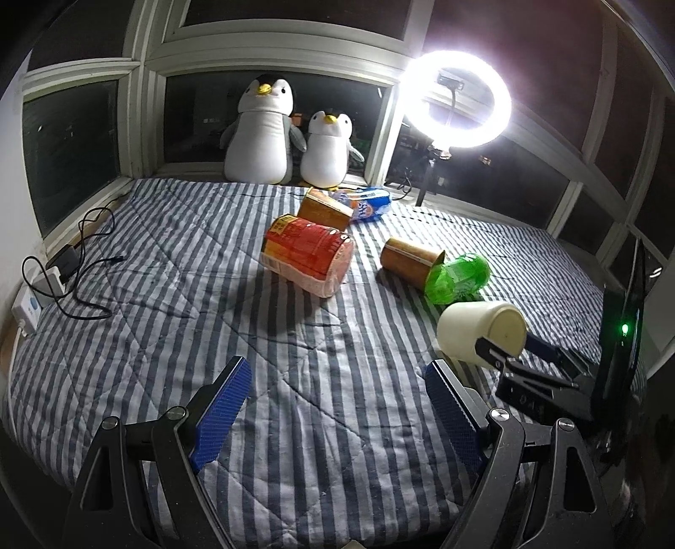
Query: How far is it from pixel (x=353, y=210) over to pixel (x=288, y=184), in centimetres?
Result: 29.2 centimeters
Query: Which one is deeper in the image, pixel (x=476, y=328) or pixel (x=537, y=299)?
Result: pixel (x=537, y=299)
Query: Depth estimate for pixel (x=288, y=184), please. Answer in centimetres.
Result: 65.6 centimeters
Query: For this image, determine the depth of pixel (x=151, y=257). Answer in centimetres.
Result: 33.3 centimeters
